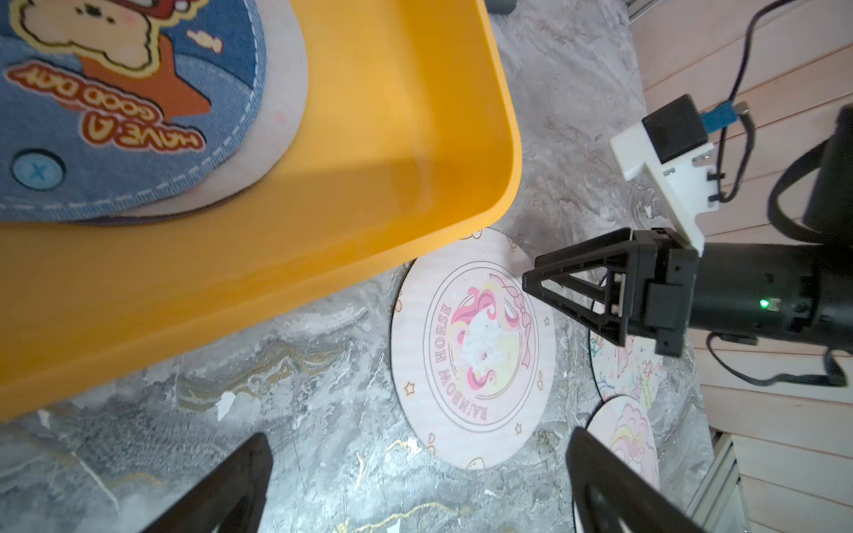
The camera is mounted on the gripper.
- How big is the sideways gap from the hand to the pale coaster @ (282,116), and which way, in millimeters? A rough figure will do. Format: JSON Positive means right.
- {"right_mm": -77}
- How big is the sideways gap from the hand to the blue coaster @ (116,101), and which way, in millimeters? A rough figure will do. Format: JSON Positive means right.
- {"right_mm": -129}
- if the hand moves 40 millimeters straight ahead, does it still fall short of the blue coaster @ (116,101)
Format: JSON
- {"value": true}
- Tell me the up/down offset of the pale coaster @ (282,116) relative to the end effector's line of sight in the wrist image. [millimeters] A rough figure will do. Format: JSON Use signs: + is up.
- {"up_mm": 84}
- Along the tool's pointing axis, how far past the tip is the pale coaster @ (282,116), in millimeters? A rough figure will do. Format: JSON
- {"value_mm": 124}
